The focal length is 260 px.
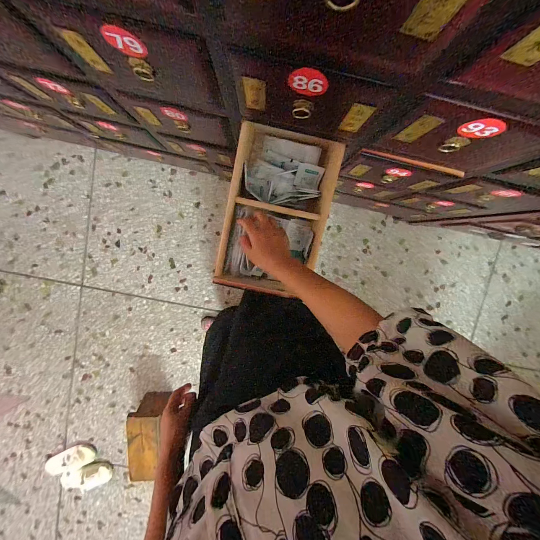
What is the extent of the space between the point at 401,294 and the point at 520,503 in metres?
1.250

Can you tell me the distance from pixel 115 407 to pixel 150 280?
66.0cm

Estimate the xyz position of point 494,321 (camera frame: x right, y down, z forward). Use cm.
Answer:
(114.7, 26.4, 130.7)

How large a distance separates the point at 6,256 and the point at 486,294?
222.7cm

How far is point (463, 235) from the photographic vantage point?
1.227m

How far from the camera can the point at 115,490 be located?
1329 mm

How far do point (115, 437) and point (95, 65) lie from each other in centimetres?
154.4

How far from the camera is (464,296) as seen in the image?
1.270 m

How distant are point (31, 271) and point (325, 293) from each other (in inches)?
52.60

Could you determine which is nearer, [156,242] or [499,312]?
[156,242]

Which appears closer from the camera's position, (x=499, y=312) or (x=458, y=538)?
(x=458, y=538)

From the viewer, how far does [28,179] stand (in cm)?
109.2

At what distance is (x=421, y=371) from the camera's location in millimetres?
234

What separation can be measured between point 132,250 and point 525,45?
127.2 centimetres

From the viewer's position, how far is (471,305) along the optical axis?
127.6 centimetres

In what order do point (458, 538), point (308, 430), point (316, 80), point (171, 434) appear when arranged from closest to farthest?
point (458, 538), point (308, 430), point (316, 80), point (171, 434)

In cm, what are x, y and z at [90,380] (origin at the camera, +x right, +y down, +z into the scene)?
(-85.9, 52.7, 122.8)

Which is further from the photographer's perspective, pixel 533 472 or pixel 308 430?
pixel 308 430

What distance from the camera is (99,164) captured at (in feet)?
3.621

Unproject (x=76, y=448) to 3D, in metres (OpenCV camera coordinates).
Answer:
(-0.951, 0.877, 1.260)

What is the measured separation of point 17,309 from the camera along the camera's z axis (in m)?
1.156

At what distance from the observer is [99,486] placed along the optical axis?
4.272 ft

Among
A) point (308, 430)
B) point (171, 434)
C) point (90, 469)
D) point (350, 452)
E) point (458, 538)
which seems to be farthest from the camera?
point (90, 469)
